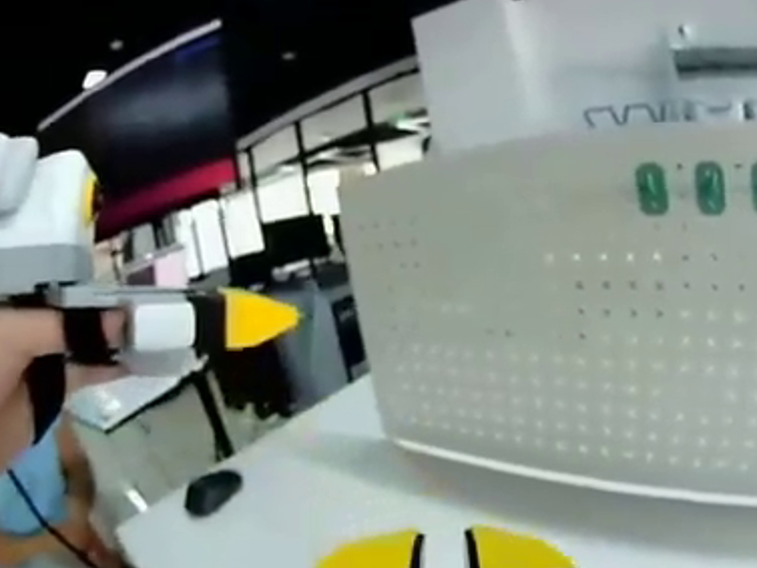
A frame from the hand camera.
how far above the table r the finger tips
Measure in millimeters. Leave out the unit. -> 228
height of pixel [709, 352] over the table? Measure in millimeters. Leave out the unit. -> 170
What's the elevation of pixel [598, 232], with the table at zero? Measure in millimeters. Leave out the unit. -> 281
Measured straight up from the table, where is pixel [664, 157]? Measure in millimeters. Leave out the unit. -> 343
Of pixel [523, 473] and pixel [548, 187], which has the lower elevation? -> pixel [523, 473]
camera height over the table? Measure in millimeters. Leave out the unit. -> 318
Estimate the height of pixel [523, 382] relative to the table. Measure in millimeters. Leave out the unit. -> 125
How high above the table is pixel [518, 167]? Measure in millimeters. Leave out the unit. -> 348
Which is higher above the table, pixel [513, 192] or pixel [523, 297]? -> pixel [513, 192]
